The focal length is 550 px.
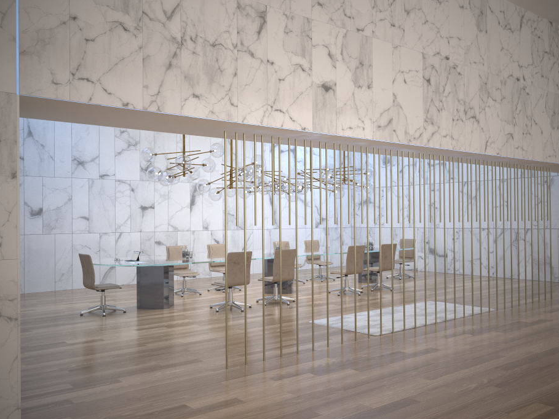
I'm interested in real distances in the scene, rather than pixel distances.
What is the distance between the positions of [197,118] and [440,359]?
361cm

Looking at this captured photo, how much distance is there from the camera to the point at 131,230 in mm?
13110

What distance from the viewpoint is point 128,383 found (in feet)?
16.8

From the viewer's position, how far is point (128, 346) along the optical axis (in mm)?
6644

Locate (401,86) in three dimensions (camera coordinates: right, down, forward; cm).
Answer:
(157, -158, 702)

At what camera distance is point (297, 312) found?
6196mm

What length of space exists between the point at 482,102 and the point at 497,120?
19.4 inches

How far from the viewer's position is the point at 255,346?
6546 millimetres

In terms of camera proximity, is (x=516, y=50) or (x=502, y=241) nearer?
(x=516, y=50)

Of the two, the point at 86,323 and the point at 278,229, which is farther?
the point at 278,229

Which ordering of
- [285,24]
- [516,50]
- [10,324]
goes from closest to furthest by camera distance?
[10,324], [285,24], [516,50]

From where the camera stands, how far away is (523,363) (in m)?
5.69

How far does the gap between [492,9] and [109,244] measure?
932cm

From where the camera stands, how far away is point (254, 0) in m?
5.57

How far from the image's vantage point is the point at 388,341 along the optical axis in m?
6.77

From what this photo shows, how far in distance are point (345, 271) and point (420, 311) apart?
2.27 meters

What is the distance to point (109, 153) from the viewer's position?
504 inches

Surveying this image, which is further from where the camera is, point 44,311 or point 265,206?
point 265,206

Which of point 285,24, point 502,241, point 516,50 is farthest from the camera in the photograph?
point 502,241

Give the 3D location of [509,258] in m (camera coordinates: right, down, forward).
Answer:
(5.78, 1.24, 13.65)

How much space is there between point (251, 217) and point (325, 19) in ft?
31.4

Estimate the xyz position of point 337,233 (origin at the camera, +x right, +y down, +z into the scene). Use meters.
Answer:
(1.85, 0.78, 17.46)

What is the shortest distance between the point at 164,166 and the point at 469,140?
8.05m
